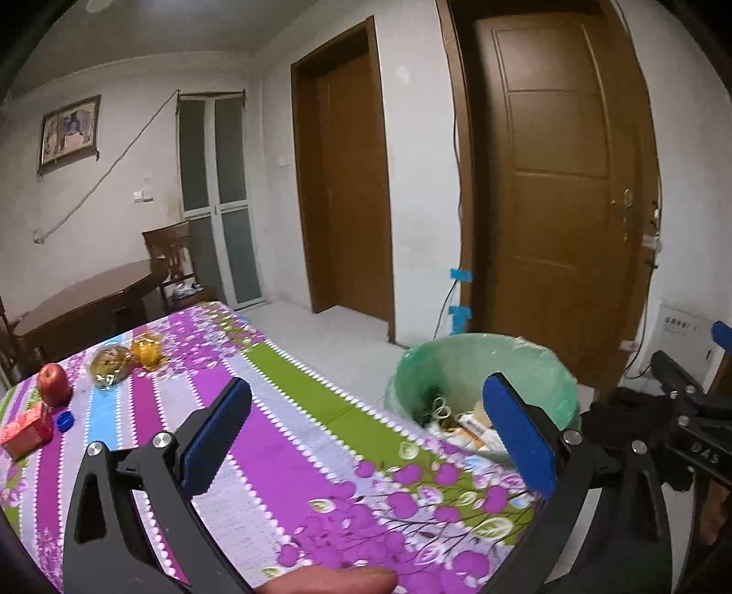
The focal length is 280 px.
| which nearer the point at [400, 153] vs the yellow wrapper seen at [148, 349] | The yellow wrapper seen at [148, 349] |
| further back: the tabletop seen at [293, 438] or the point at [187, 362] | The point at [187, 362] |
| the trash bin seen at [481, 360] z-depth | 17.2 inches |
| the point at [262, 196] camera range | 95.2 inches |
| the point at [469, 437] z-depth | 15.3 inches |
| the point at [331, 520] distance from lens | 6.4 inches |
